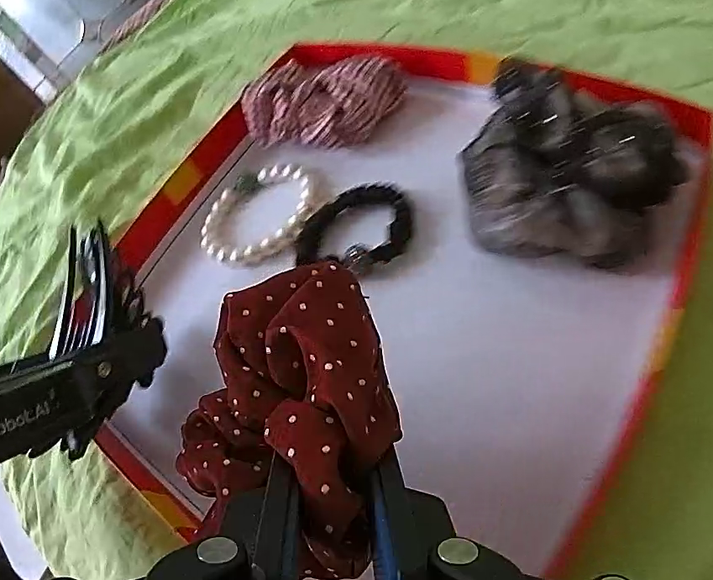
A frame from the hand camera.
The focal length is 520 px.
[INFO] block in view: No.
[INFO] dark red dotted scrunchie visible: Yes.
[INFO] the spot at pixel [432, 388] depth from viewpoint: 192 millimeters.
